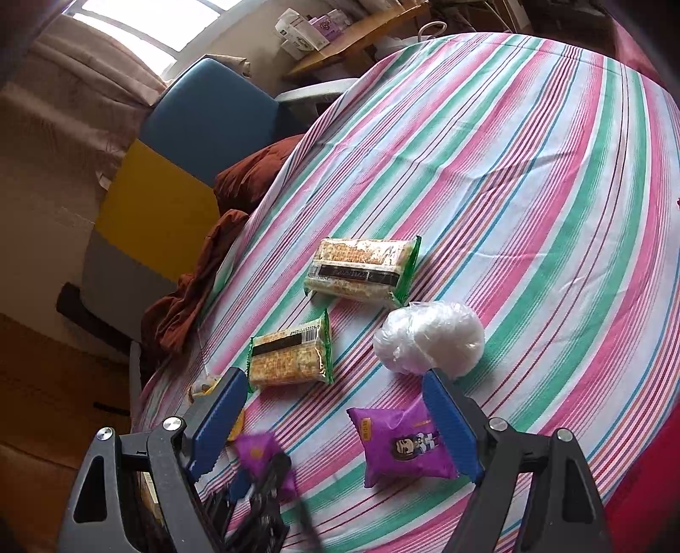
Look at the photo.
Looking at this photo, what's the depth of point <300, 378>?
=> 20.1 centimetres
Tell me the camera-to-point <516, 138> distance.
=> 16.1 centimetres
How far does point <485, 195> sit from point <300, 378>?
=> 20.9 centimetres
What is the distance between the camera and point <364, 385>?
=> 18.3 centimetres
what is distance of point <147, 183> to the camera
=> 66.3 centimetres
